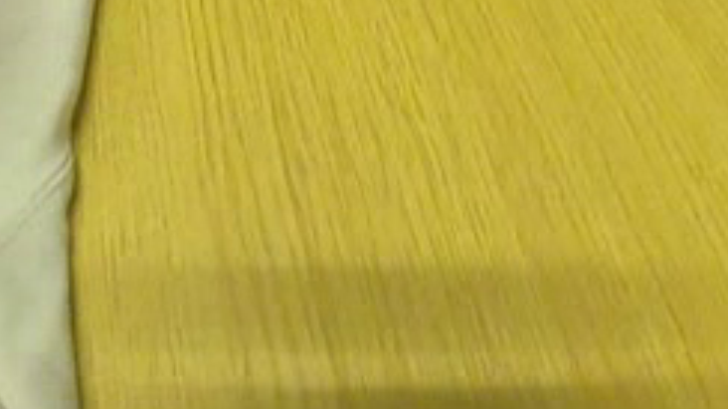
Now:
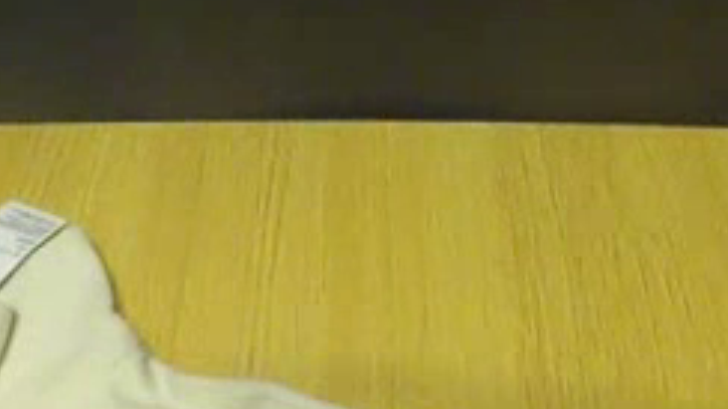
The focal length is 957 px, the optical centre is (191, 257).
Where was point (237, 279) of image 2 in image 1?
out of view
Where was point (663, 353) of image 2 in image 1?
out of view
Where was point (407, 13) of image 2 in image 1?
out of view
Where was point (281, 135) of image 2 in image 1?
out of view
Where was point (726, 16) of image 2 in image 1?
out of view
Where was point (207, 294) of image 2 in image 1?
out of view
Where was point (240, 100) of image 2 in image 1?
out of view
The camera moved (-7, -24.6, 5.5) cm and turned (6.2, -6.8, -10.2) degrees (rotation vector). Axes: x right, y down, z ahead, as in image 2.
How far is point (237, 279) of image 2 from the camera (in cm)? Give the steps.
Same point in image 1: out of view, so can't triangulate
Estimated depth ~ 43.9 cm
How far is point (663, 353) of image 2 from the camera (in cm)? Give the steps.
Same point in image 1: out of view, so can't triangulate
Estimated depth ~ 37.9 cm
